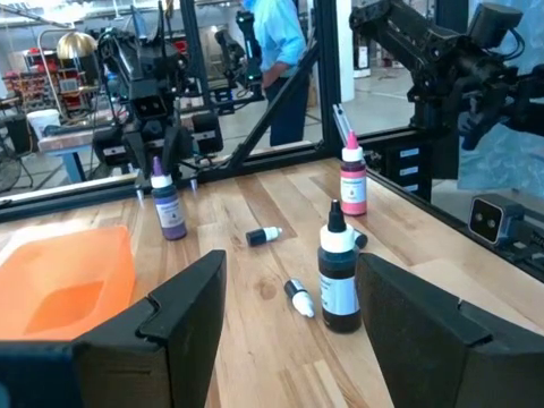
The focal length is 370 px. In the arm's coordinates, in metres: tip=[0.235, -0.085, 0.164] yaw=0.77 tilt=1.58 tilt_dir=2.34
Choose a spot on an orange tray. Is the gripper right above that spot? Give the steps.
Orange tray: at (59, 288)
Where the gripper would land: below the image
Offset right in the image ≈ -0.285 m
Offset up in the image ≈ 0.293 m
Image right, in the arm's axes = (cos(yaw), sin(yaw)) = (cos(0.77), sin(0.77)) = (0.718, 0.696)
Image up, in the arm's axes = (-sin(yaw), cos(yaw)) = (-0.696, 0.718)
Move = offset right × image right + offset up × image up = -0.285 × (0.718, 0.696) + 0.293 × (-0.696, 0.718) = (-0.409, 0.012) m
New position = tip + move = (0.235, -0.085) + (-0.409, 0.012) = (-0.174, -0.073) m
Length of the move = √((-0.409)² + 0.012²) = 0.409 m
Lined up (within 0.02 m)? 0.409 ≥ 0.02, so no
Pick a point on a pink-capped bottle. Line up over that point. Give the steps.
Pink-capped bottle: at (354, 176)
Where the gripper would land: below the image
Offset right in the image ≈ 0.104 m
Offset up in the image ≈ 0.403 m
Image right, in the arm's axes = (cos(yaw), sin(yaw)) = (cos(0.77), sin(0.77)) = (0.718, 0.696)
Image up, in the arm's axes = (-sin(yaw), cos(yaw)) = (-0.696, 0.718)
Move = offset right × image right + offset up × image up = 0.104 × (0.718, 0.696) + 0.403 × (-0.696, 0.718) = (-0.206, 0.362) m
New position = tip + move = (0.235, -0.085) + (-0.206, 0.362) = (0.029, 0.277) m
Length of the move = √((-0.206)² + 0.362²) = 0.417 m
Lined up already (within 0.02 m)? 0.417 ≥ 0.02, so no
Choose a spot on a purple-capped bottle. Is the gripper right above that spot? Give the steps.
Purple-capped bottle: at (167, 202)
Where the gripper would land: below the image
Offset right in the image ≈ -0.162 m
Offset up in the image ≈ 0.398 m
Image right, in the arm's axes = (cos(yaw), sin(yaw)) = (cos(0.77), sin(0.77)) = (0.718, 0.696)
Image up, in the arm's axes = (-sin(yaw), cos(yaw)) = (-0.696, 0.718)
Move = offset right × image right + offset up × image up = -0.162 × (0.718, 0.696) + 0.398 × (-0.696, 0.718) = (-0.393, 0.173) m
New position = tip + move = (0.235, -0.085) + (-0.393, 0.173) = (-0.158, 0.088) m
Length of the move = √((-0.393)² + 0.173²) = 0.429 m
Lined up (within 0.02 m)? 0.429 ≥ 0.02, so no
